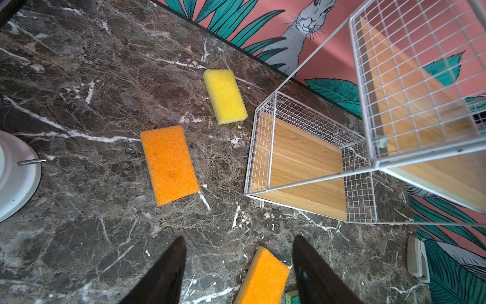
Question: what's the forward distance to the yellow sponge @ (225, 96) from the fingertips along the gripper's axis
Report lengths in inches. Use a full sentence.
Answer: The fingertips would draw even with the yellow sponge @ (225, 96) after a forward move of 12.4 inches.

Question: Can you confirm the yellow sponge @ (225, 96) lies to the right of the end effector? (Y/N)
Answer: N

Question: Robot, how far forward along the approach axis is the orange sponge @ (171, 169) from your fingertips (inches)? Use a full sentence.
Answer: The gripper's remaining advance to be level with the orange sponge @ (171, 169) is 6.9 inches.

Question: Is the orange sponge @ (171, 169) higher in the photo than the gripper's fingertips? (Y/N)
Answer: Y.

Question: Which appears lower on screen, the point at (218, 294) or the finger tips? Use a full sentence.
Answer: In the 2D image, the point at (218, 294) appears lower than the finger tips.

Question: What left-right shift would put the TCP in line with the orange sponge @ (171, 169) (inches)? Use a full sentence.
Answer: Lining my fingers up with the orange sponge @ (171, 169) takes a sideways move of 4.4 inches left.

